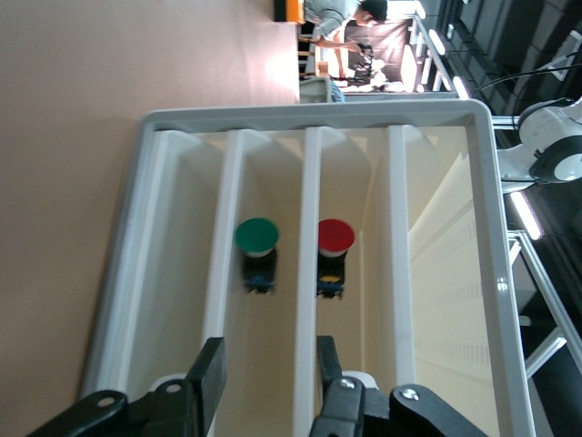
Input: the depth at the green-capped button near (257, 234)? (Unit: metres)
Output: Roughly 0.305 m.
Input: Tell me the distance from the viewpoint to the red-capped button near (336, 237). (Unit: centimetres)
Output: Roughly 30.2 cm.
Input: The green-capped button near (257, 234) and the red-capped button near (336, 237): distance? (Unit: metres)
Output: Roughly 0.067 m.
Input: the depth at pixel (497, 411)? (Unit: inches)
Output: Roughly 8.7 in.
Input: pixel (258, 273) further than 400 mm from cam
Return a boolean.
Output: False
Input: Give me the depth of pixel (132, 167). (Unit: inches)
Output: Roughly 11.5 in.
